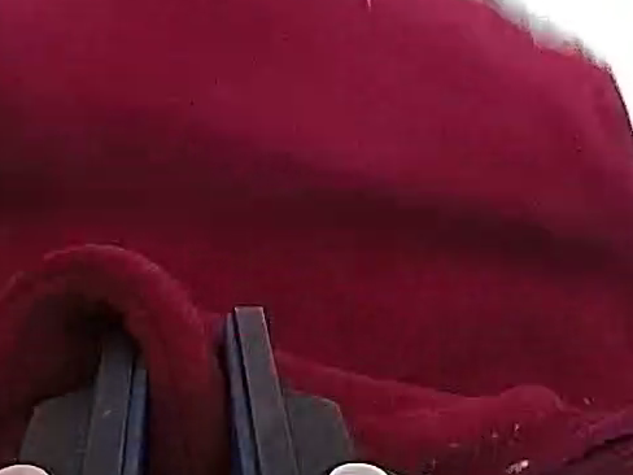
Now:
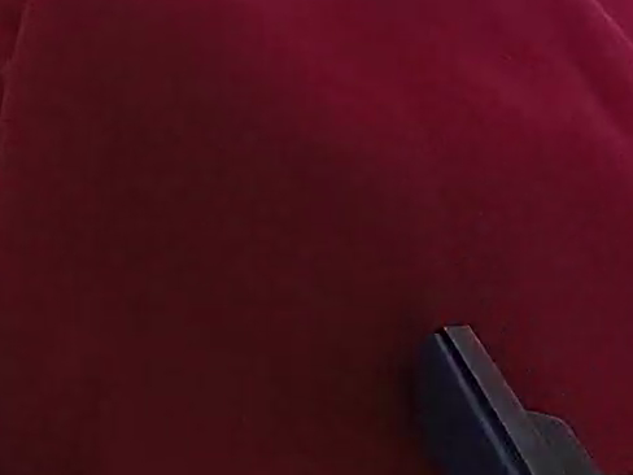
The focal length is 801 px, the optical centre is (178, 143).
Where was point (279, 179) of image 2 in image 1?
[10, 110]
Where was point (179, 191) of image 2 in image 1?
out of view
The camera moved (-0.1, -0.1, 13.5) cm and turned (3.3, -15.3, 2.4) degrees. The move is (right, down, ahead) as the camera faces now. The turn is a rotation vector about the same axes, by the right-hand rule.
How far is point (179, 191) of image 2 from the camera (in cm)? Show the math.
In image 1: out of view, so can't triangulate
Depth by eye ≈ 12.2 cm
